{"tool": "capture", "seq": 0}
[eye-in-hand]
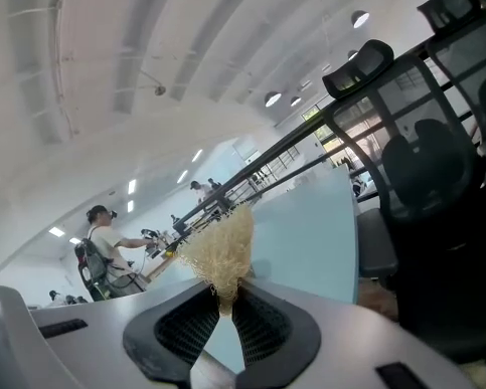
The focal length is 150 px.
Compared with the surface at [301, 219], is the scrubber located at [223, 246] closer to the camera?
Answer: yes
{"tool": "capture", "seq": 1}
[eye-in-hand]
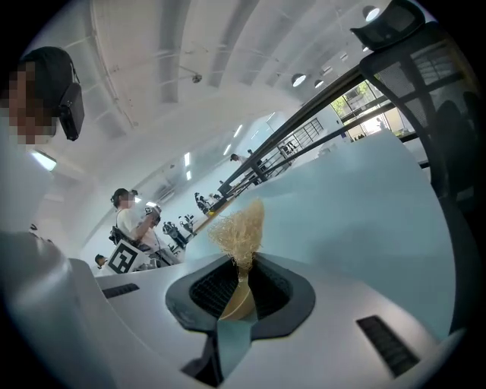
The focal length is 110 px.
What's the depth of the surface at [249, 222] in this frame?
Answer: 3.8 inches, roughly.
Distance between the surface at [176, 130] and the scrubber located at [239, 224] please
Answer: Best guess: 127.4 inches.
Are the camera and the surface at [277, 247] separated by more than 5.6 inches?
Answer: yes
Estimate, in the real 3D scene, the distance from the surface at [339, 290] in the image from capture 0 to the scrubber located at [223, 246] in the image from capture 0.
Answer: Best guess: 7.8 inches.
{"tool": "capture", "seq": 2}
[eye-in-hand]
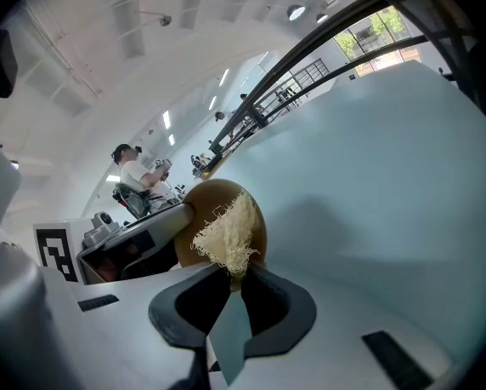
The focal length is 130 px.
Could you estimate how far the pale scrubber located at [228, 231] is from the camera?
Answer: About 3.7 inches from the camera.
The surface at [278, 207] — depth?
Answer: Maybe 8.3 inches.
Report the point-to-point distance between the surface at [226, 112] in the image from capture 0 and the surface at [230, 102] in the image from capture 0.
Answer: About 19.7 inches, straight-line.
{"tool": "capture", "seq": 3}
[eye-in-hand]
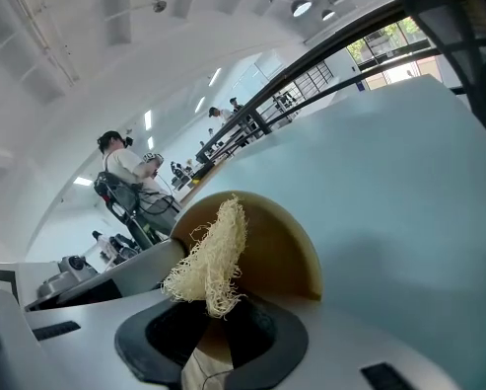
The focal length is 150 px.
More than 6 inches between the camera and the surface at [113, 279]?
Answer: no
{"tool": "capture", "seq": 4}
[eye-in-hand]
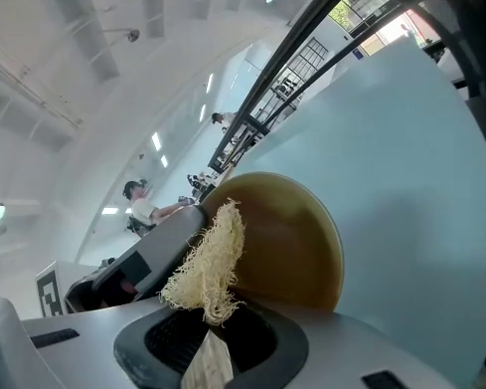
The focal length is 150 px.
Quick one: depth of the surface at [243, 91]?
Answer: Estimated at 209.4 inches.
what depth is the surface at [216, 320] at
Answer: Approximately 2.8 inches.
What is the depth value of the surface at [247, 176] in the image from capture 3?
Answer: 25.1 inches or so.
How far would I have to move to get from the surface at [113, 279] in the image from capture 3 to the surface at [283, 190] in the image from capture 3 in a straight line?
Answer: It comes to 14.4 inches.
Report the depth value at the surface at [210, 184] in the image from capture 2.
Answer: 6.2 inches or so.
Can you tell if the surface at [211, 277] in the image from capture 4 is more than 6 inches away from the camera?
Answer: no
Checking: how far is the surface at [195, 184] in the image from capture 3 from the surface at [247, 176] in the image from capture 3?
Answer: About 43.0 inches.
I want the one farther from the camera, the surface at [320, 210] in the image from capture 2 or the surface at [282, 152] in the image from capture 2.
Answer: The surface at [282, 152] in the image from capture 2.
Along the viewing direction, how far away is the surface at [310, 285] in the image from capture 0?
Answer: The camera is 8.5 inches from the surface at [310, 285] in the image from capture 0.
